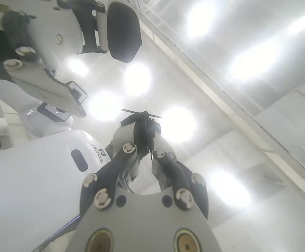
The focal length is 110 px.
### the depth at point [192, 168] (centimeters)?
235.2 centimeters.

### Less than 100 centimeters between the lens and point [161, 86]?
No.

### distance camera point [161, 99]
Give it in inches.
109.6 inches.

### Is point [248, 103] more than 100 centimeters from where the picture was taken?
Yes.

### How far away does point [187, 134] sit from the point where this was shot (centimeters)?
259.4 centimeters.

